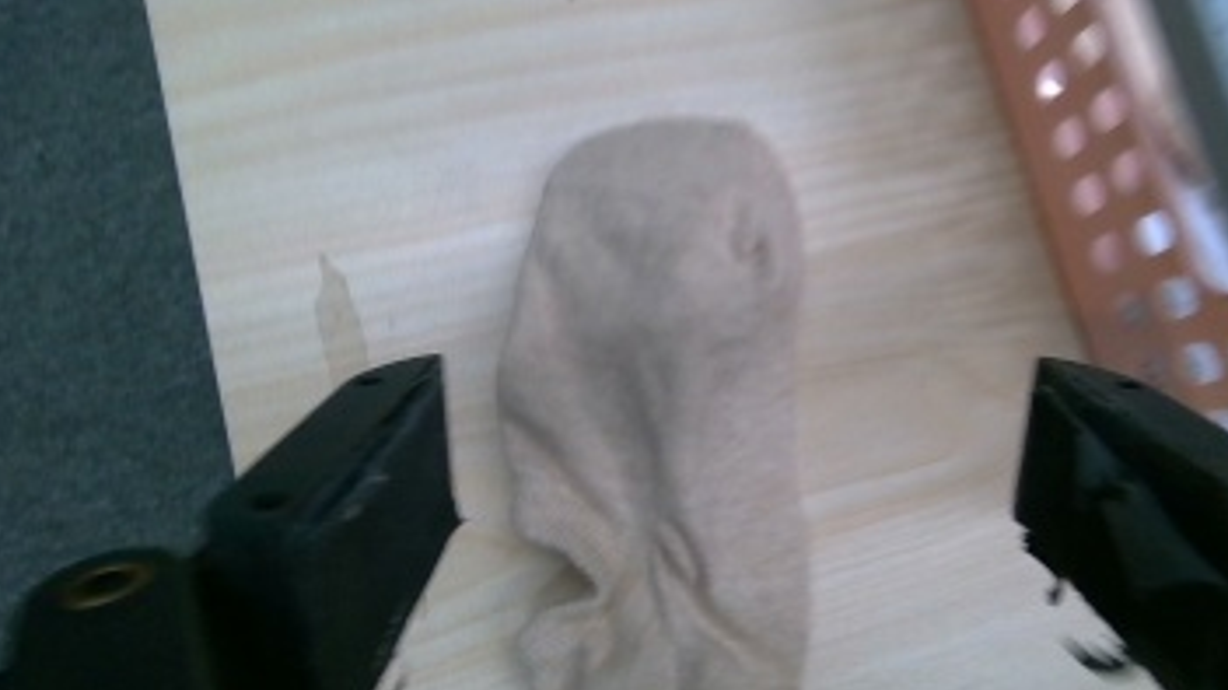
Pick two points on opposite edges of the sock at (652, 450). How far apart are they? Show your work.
Physical size ≈ 7.2 cm
Edge pixels: (505, 452), (796, 449)
Size in pixels = √((796 − 505)² + (452 − 449)²) = 291 px
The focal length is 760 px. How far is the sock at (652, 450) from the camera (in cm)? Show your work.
Distance from the camera = focal length × physical size ÷ size in pixels = 760 × 7.2 ÷ 291 = 18.8 cm
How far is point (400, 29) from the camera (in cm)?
19.9
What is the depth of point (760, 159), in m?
0.200
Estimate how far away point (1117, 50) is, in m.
0.162
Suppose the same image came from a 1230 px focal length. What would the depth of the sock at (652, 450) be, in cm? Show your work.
Distance from the camera = focal length × physical size ÷ size in pixels = 1230 × 7.2 ÷ 291 = 30.4 cm
